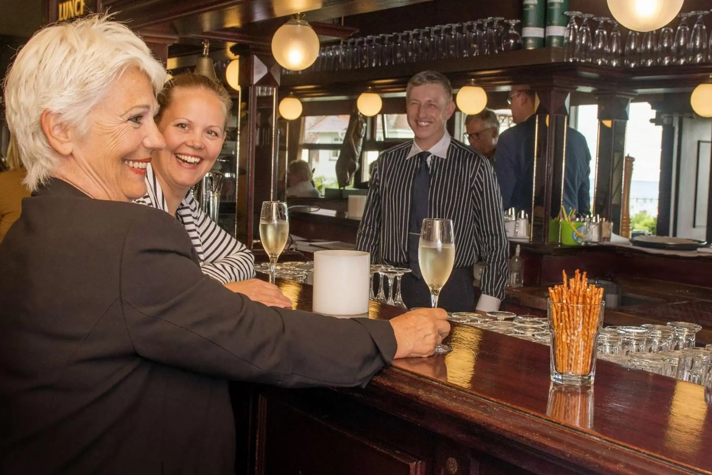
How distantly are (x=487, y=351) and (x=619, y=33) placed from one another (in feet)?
16.0

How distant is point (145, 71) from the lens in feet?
5.11

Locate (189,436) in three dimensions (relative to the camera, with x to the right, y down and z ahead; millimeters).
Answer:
(-317, 378, 1489)

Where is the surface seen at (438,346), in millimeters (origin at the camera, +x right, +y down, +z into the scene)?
(186, 244, 1752)

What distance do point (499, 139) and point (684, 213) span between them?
3800 millimetres

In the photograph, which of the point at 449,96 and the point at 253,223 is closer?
the point at 449,96

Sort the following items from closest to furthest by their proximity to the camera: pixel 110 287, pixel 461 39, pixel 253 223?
1. pixel 110 287
2. pixel 253 223
3. pixel 461 39

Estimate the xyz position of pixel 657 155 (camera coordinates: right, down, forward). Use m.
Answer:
(3.85, -1.05, 9.90)

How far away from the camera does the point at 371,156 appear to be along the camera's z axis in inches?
474

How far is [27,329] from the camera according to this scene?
134 cm

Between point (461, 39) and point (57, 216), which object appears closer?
point (57, 216)

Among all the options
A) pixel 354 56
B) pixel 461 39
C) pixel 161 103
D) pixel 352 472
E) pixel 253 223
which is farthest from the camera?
pixel 354 56

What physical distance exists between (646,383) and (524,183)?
200 inches

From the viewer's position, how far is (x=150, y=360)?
136 cm

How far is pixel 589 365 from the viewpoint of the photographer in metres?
1.42

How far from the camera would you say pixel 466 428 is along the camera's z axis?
140 cm

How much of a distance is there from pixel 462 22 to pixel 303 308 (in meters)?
5.84

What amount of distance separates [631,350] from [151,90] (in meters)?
1.22

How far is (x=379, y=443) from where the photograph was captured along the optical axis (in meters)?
1.68

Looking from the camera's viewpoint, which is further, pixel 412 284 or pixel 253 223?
pixel 253 223

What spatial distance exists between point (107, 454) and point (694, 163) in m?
8.86

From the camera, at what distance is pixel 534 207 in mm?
5913

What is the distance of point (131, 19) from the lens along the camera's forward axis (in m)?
3.95
